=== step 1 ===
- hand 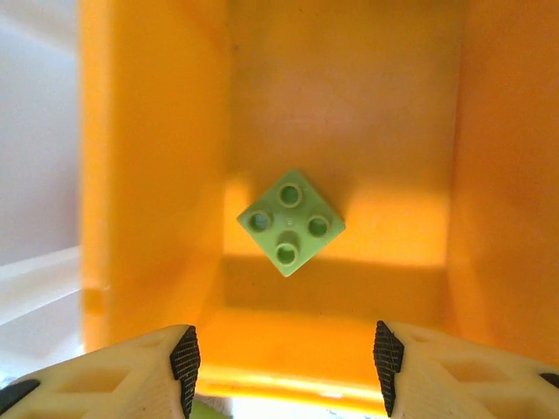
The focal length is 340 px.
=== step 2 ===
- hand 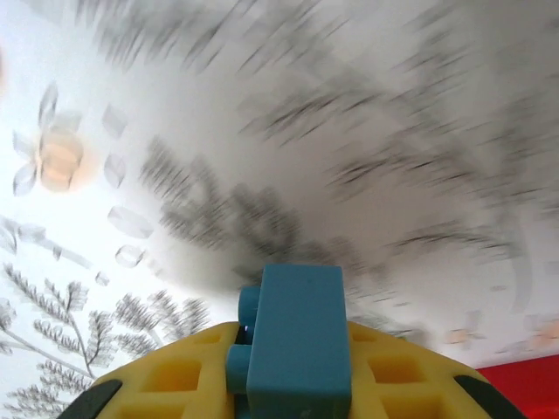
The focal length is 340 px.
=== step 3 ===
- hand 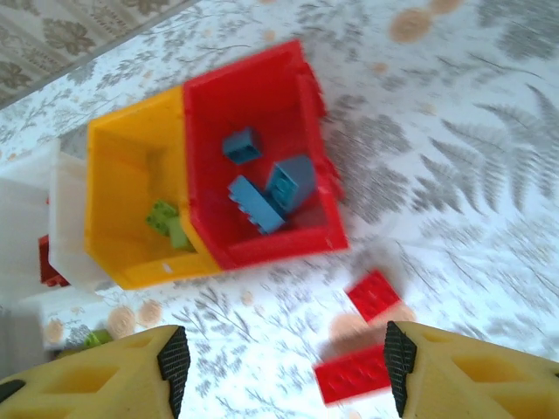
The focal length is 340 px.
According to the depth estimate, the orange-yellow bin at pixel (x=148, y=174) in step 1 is 0.104 m from the camera.
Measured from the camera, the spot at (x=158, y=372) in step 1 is 0.067 m away.
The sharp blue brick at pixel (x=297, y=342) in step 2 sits 0.069 m from the camera.
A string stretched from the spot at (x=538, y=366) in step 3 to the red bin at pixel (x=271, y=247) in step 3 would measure 0.238 m.
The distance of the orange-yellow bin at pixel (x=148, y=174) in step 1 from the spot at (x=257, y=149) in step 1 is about 0.059 m.
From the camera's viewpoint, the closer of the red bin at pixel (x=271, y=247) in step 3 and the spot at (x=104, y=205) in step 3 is the red bin at pixel (x=271, y=247) in step 3.
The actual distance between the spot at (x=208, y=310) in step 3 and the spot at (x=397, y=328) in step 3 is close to 0.295 m.
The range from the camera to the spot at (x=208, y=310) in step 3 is 0.350 m.
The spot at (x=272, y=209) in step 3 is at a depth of 0.312 m.
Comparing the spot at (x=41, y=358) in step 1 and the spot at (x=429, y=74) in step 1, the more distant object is the spot at (x=41, y=358) in step 1.
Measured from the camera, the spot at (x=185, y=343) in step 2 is 0.078 m away.
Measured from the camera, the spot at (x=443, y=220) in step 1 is 0.141 m away.
